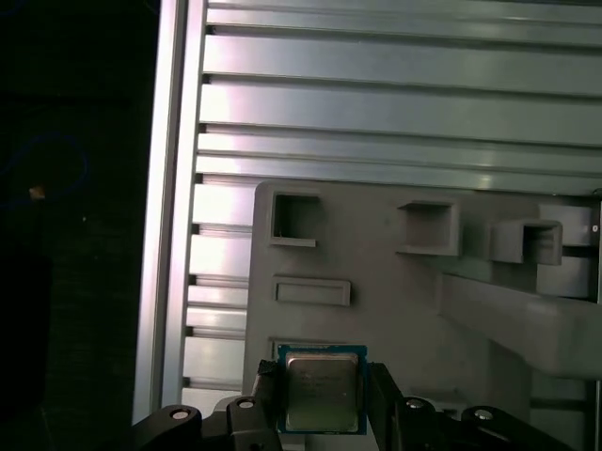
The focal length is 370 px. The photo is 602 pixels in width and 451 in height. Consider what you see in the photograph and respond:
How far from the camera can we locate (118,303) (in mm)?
1151

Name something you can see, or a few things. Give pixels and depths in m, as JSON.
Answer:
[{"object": "grey parts tray", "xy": [395, 310], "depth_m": 0.281}, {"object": "cpu", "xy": [321, 391], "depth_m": 0.148}]

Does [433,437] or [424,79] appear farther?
[424,79]

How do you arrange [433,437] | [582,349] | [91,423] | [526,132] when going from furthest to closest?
[91,423] → [526,132] → [582,349] → [433,437]

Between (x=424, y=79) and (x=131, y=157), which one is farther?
(x=131, y=157)

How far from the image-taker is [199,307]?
0.290 m

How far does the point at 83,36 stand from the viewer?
1173 mm

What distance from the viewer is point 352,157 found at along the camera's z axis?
11.48 inches

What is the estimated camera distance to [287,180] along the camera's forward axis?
0.960 feet

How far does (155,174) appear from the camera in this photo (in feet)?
0.955

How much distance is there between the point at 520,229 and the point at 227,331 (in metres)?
0.222

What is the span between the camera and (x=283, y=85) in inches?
11.66

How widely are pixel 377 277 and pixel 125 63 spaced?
4.000 ft

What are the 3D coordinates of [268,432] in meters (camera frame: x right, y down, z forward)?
(-0.008, 0.051, 0.092)

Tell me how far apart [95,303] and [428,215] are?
3.837 ft

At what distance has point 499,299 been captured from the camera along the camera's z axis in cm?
19.3

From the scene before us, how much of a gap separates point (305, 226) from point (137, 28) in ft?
3.983

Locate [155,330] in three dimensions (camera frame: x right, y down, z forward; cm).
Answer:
(-11.4, 7.9, 29.0)
